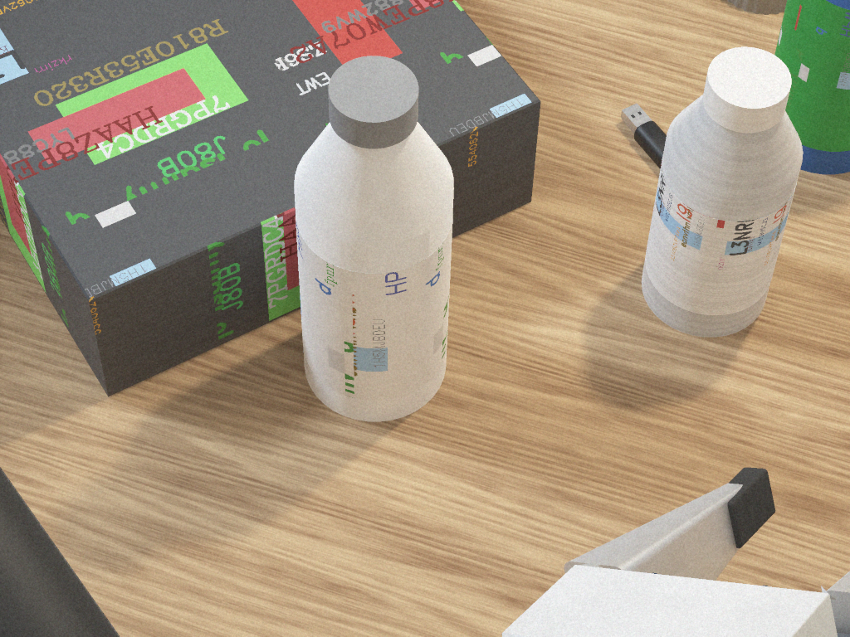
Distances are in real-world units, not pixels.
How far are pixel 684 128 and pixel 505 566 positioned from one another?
175 mm

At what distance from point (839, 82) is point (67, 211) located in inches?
12.28

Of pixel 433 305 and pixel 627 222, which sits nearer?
pixel 433 305

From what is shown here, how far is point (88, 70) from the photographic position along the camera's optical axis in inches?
30.86

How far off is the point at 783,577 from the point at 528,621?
228 mm

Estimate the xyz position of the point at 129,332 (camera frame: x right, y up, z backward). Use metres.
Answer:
(-0.112, -0.005, -0.744)

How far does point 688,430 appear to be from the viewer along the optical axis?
0.764 m

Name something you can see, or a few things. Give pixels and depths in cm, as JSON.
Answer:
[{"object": "bottle", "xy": [374, 247], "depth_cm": 67.6}]

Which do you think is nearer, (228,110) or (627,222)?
(228,110)

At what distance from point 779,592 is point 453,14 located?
365 mm

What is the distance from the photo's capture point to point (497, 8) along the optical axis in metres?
0.897

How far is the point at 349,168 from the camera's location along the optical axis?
0.663 m

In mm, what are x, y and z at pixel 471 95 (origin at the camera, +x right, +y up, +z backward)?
(18, 88, -779)

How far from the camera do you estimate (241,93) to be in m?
0.778

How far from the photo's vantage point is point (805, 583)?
72.5 cm

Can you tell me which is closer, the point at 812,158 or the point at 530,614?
the point at 530,614

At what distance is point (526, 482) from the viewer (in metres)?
0.749

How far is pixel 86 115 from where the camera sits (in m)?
0.770
